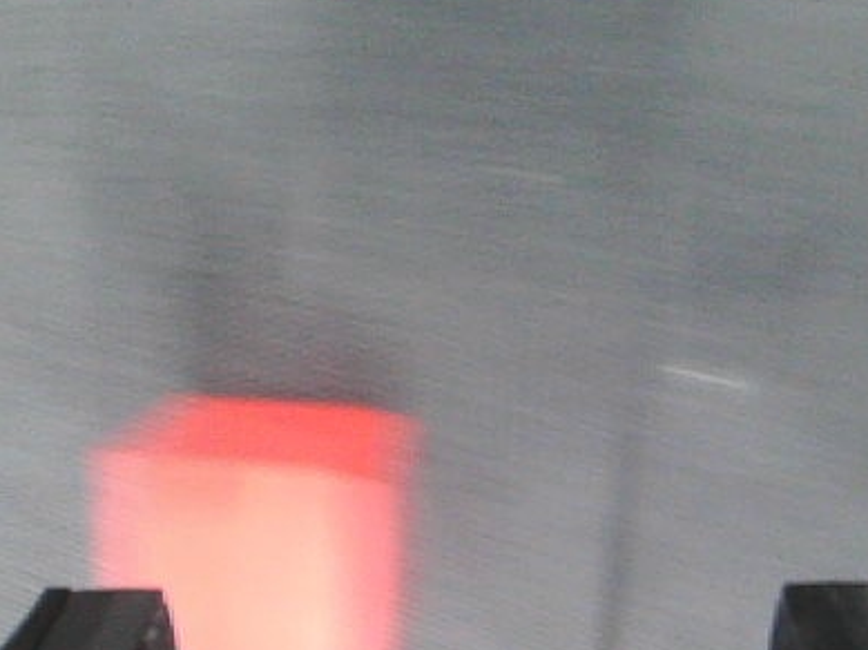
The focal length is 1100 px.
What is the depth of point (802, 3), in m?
0.155
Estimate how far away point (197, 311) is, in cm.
17.1
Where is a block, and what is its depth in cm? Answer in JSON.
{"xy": [262, 555], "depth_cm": 14.4}
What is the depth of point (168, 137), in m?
0.165
